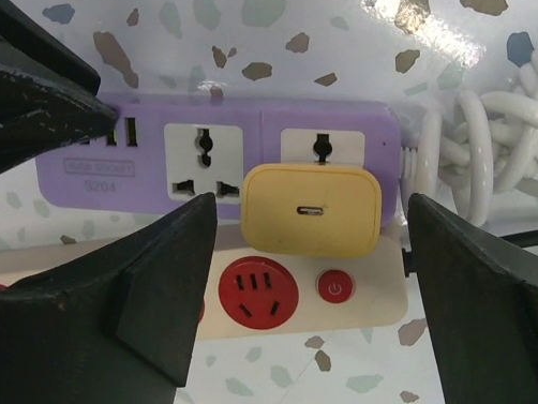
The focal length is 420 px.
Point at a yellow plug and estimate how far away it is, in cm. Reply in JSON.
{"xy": [302, 210], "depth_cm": 12.9}
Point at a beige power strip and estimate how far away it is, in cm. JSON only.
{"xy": [372, 280], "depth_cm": 18.4}
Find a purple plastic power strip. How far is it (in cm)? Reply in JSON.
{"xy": [95, 176], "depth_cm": 18.3}
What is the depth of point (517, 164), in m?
0.15
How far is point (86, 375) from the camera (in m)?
0.07
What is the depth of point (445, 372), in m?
0.11
